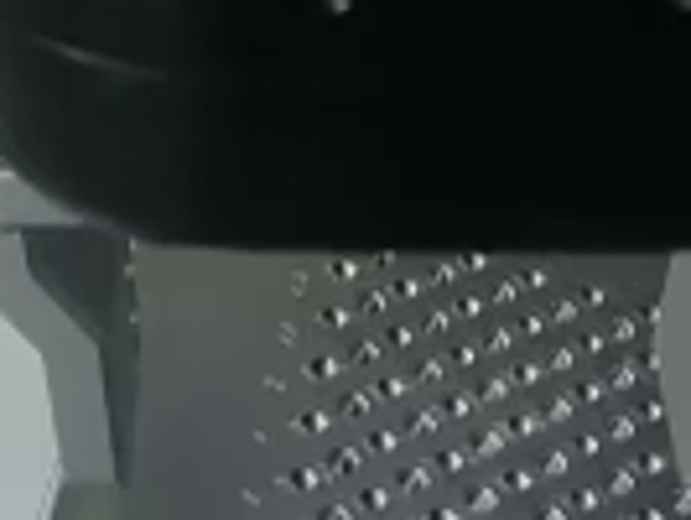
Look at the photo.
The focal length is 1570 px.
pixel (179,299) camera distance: 453 mm
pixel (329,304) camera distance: 468 mm
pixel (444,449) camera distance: 444 mm
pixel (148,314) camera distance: 447 mm
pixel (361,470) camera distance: 431 mm
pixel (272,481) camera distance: 420 mm
